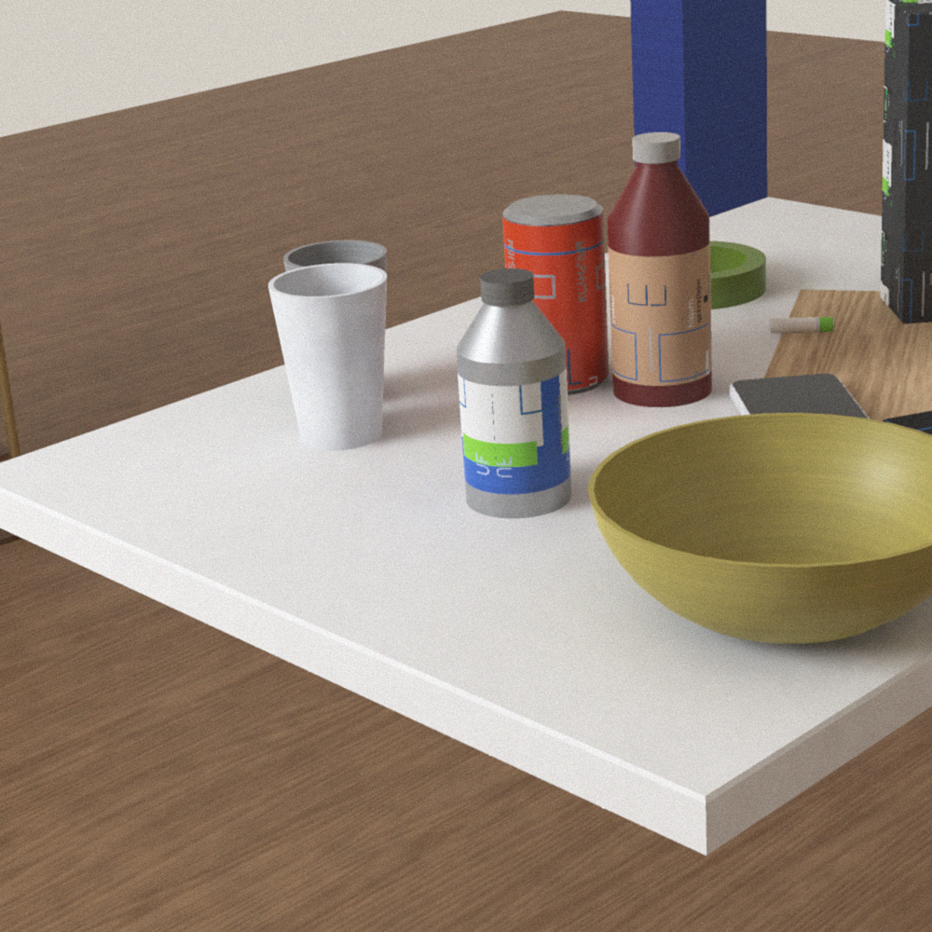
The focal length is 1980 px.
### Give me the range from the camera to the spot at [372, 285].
The spot at [372, 285] sits about 4.1ft away.

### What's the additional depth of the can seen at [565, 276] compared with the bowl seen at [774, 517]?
Something like 0.7ft.

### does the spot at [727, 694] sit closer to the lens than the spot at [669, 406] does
yes

